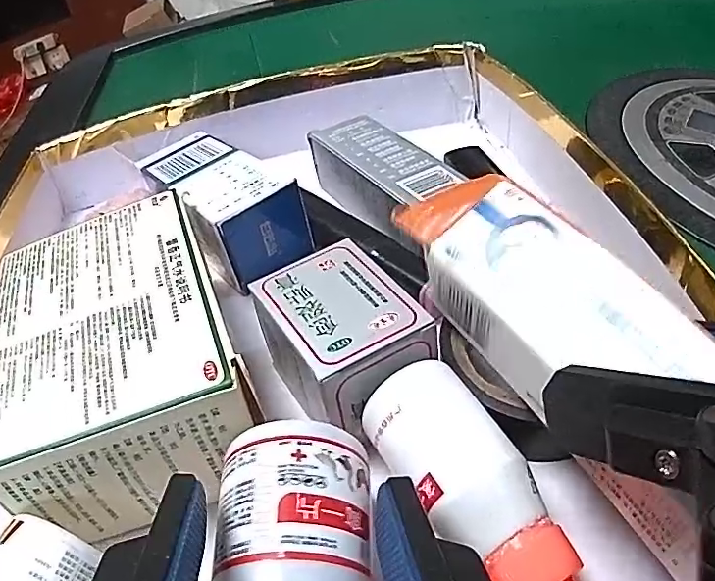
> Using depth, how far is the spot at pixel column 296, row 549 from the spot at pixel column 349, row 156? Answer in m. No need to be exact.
0.16 meters.
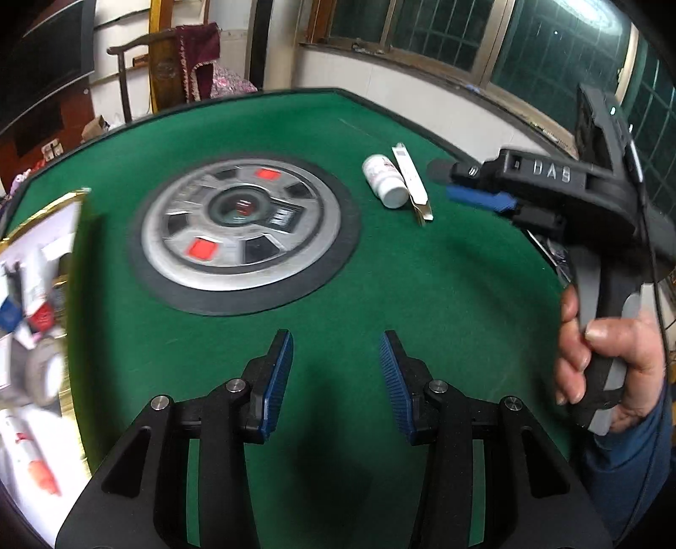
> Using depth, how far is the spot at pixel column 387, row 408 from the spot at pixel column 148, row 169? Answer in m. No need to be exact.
0.37 meters.
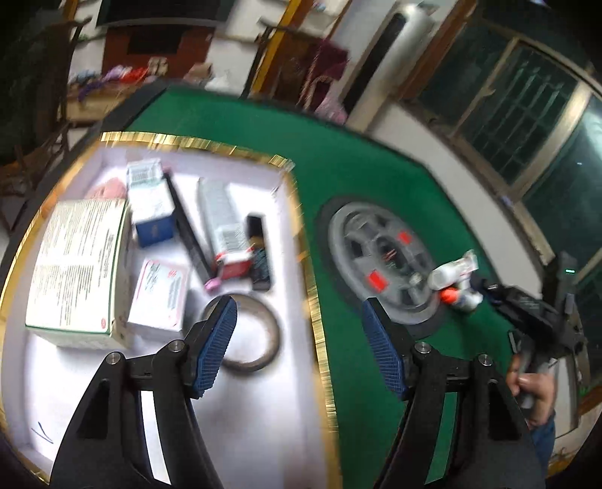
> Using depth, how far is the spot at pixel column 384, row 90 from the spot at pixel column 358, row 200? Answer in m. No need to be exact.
1.78 meters.
